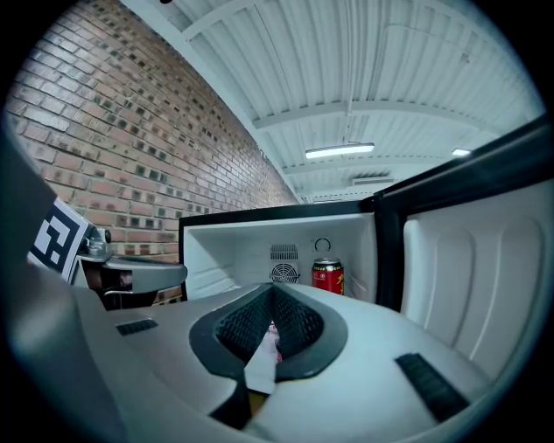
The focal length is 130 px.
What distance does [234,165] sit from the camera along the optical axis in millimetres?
1150

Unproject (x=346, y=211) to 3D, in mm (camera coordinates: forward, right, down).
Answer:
(186, 104, -16)

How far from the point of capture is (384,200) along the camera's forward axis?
0.13m

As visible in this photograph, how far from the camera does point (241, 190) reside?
1265 millimetres

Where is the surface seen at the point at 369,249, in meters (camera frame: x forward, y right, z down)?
(0.174, 0.140, 0.043)

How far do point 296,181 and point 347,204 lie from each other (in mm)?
3658

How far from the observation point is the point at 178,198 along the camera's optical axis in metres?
0.64

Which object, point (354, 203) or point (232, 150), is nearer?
point (354, 203)

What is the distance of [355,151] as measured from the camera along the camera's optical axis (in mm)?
1760

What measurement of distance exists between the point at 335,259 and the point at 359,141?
270.1 centimetres

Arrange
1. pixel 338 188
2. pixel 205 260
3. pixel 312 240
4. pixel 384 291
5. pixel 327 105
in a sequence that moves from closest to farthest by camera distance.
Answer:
pixel 384 291
pixel 205 260
pixel 312 240
pixel 327 105
pixel 338 188

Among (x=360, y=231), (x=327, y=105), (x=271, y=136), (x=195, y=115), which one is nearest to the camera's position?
(x=360, y=231)

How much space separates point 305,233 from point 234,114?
4.745 ft

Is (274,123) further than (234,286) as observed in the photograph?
Yes

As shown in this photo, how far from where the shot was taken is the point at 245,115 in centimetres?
129.9

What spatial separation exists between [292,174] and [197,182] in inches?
103.28

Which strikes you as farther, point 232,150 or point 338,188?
point 338,188

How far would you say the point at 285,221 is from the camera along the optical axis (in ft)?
0.69

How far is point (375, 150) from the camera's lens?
2.15m

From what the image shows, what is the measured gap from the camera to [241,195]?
1252 mm

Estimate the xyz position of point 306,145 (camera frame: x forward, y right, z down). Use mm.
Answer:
(2232, 556, -1425)

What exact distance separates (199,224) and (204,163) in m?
0.76

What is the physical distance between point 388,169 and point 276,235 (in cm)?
390.7
